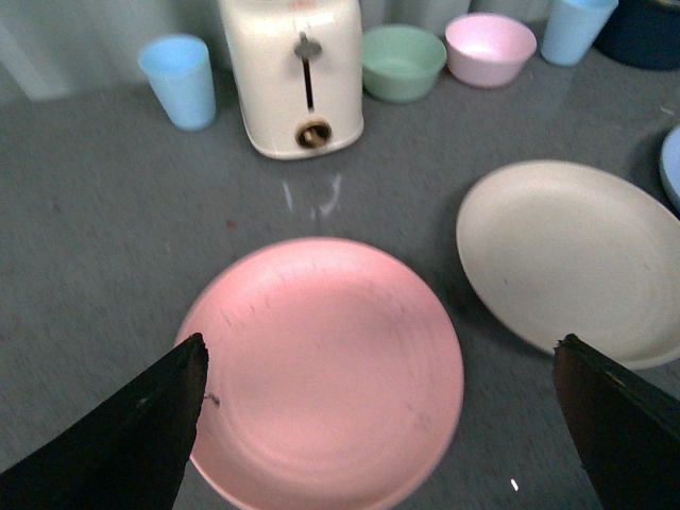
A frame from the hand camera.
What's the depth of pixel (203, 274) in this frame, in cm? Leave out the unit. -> 40.5
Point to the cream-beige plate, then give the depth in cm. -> (574, 256), 40.5 centimetres
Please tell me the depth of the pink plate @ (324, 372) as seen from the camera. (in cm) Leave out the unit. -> 34.8
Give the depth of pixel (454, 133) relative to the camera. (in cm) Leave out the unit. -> 51.6
